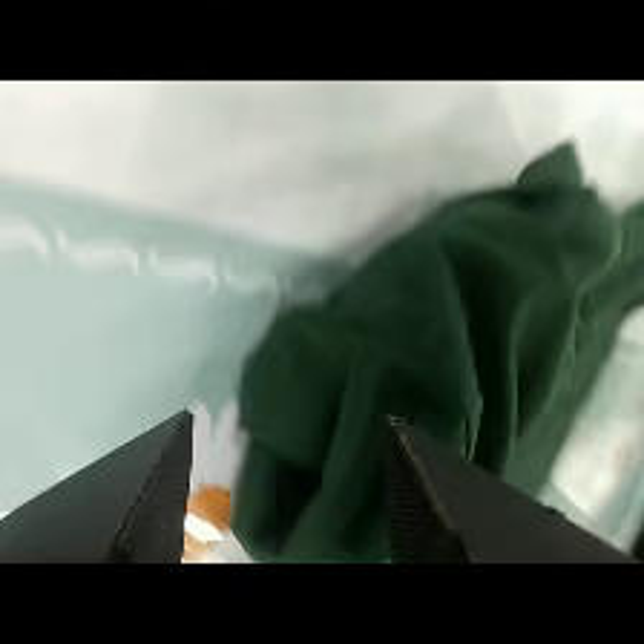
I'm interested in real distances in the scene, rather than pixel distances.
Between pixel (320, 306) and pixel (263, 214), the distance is 5.6 centimetres.
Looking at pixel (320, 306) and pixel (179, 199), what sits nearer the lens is pixel (179, 199).
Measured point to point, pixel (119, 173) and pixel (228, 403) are 10.7 centimetres apart.
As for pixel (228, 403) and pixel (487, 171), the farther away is pixel (487, 171).
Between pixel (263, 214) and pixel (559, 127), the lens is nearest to pixel (263, 214).
